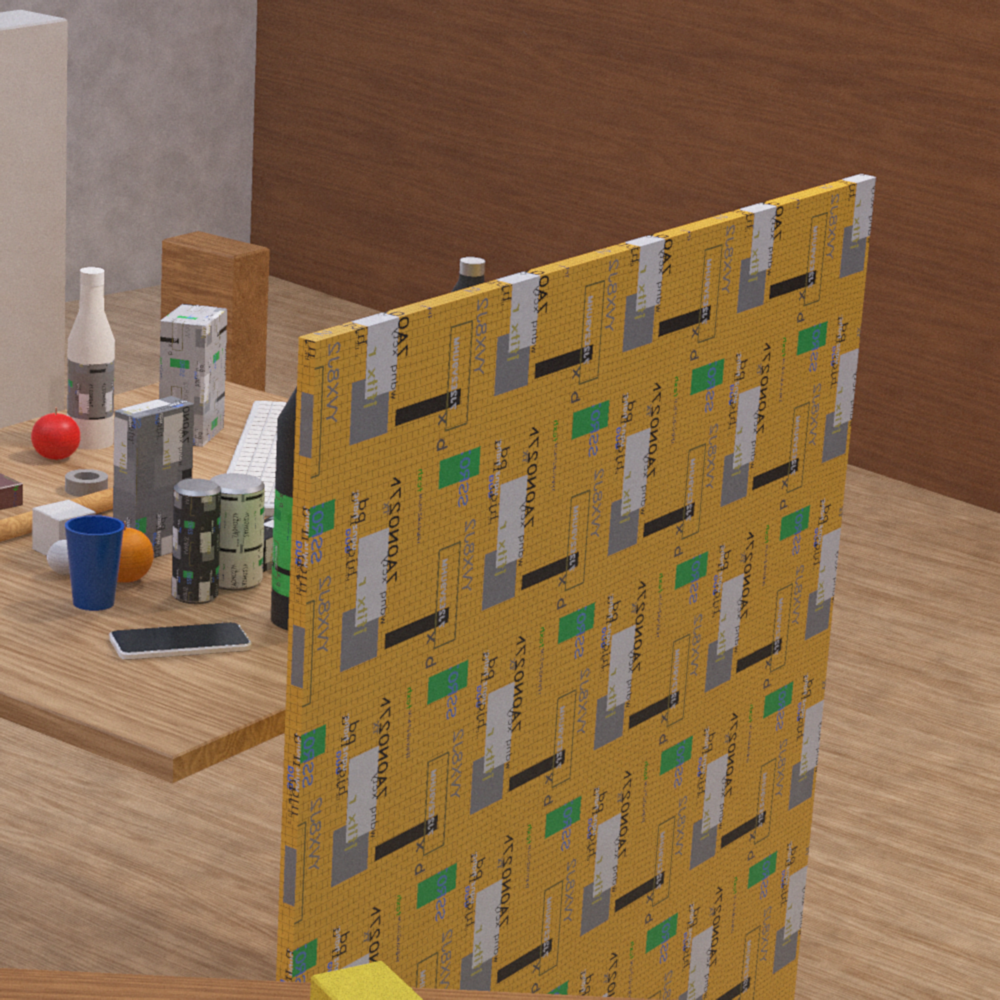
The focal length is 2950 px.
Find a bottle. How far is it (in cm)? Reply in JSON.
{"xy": [91, 365], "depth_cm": 378.2}
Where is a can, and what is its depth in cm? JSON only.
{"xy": [196, 541], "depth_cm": 328.6}
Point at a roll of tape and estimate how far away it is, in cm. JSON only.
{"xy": [85, 482], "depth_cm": 363.4}
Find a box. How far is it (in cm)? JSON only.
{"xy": [195, 364], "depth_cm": 381.9}
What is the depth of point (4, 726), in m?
4.80
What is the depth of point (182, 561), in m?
3.30
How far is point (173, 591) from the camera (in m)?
3.32
